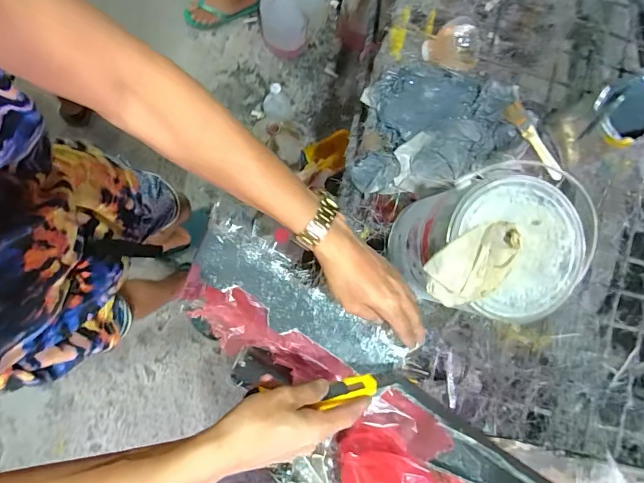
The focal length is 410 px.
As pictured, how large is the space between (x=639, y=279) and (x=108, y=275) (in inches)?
32.55

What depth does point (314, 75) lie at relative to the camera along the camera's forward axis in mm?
1373

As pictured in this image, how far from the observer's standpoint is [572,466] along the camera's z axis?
638mm

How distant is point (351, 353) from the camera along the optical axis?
521 mm

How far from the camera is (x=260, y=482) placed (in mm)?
1282

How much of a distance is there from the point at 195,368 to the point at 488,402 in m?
0.918

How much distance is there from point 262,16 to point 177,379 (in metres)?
1.156

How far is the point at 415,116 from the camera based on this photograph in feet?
2.075

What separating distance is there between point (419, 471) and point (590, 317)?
376mm

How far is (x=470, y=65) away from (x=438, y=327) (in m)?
0.414

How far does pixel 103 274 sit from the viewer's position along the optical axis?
0.562 m

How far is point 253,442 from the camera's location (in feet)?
1.115

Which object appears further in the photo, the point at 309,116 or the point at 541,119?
the point at 309,116

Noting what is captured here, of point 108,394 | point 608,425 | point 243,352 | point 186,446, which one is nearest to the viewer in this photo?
point 186,446

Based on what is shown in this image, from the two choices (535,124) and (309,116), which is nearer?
(535,124)

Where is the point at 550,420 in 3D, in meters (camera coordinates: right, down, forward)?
(0.367, 0.288, 0.662)

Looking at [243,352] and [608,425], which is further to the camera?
[608,425]

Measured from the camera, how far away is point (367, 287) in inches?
16.23

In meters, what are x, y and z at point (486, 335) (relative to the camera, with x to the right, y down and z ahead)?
(0.265, 0.151, 0.662)

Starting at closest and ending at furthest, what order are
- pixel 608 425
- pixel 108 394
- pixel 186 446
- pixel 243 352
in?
pixel 186 446 → pixel 243 352 → pixel 608 425 → pixel 108 394

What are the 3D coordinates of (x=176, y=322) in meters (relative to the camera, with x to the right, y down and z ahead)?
(-0.455, 0.253, 1.290)

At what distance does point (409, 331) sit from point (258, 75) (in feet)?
3.768

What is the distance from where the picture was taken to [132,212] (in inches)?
26.28
